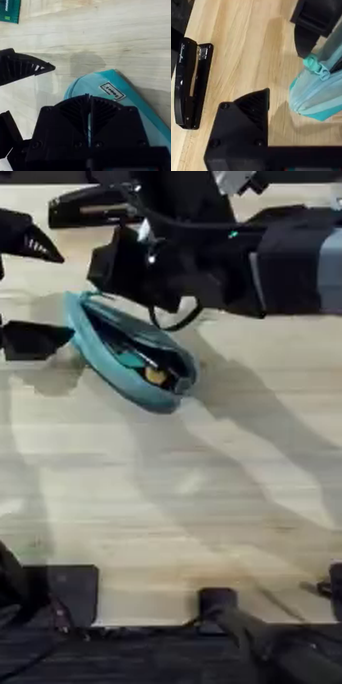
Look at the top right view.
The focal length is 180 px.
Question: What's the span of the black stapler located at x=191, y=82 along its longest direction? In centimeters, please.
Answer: About 16.8 centimetres, I think.

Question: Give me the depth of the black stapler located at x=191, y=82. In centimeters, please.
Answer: Somewhere near 35.3 centimetres.

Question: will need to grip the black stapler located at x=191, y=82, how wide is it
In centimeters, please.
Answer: I'd say 6.0 centimetres.

